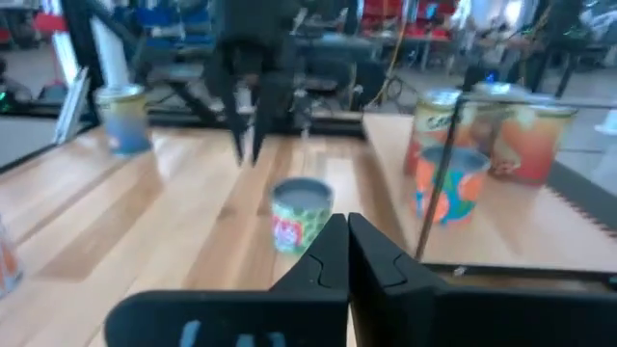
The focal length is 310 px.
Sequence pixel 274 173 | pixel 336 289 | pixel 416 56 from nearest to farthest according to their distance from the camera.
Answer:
pixel 336 289 < pixel 274 173 < pixel 416 56

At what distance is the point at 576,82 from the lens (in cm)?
363.5

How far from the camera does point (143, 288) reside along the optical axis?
0.923 feet

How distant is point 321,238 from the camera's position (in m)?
0.083

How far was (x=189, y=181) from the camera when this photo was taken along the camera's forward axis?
18.03 inches

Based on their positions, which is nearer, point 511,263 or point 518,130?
point 511,263

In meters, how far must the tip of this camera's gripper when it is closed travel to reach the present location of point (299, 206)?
0.211

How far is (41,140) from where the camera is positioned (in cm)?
54.7

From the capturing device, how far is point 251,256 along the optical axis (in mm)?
325

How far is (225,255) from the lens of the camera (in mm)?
325

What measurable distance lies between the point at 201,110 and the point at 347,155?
1.037 ft

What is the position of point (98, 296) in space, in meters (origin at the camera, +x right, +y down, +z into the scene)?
(-0.186, 0.106, 0.271)

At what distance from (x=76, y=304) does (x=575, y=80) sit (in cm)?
489.4

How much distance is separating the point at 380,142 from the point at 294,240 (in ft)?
0.864

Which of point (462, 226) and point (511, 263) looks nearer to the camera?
point (511, 263)

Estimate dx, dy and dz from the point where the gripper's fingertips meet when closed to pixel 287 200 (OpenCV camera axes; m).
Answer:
(-0.035, 0.007, 0.214)

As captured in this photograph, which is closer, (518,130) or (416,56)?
(518,130)

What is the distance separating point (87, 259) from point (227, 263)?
0.139 m

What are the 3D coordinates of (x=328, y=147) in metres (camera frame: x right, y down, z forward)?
(0.032, -0.052, 0.596)

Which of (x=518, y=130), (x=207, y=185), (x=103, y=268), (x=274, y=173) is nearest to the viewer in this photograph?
(x=103, y=268)

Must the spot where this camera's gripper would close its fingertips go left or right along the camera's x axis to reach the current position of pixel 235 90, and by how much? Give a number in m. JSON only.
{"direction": "left", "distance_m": 0.079}

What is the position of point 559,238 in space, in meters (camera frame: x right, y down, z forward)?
(0.244, 0.062, 0.304)

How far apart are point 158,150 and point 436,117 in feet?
1.483

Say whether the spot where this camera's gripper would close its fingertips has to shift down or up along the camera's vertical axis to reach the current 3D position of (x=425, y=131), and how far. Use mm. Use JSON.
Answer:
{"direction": "up", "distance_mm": 70}

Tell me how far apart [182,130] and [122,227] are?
32.8 cm

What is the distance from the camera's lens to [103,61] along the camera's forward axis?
24.06 inches

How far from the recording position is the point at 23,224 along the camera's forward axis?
35.2 cm
